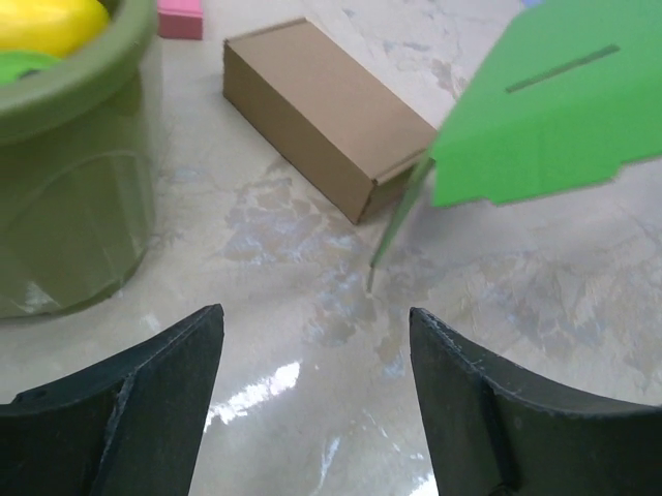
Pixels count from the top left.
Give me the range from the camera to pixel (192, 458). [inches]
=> ~4.6 in.
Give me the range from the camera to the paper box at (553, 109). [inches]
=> ~4.6 in.
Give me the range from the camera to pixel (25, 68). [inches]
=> ~6.1 in.
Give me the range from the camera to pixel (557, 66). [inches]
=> ~5.6 in.
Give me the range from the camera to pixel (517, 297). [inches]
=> ~12.9 in.
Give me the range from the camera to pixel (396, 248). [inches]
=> ~12.7 in.
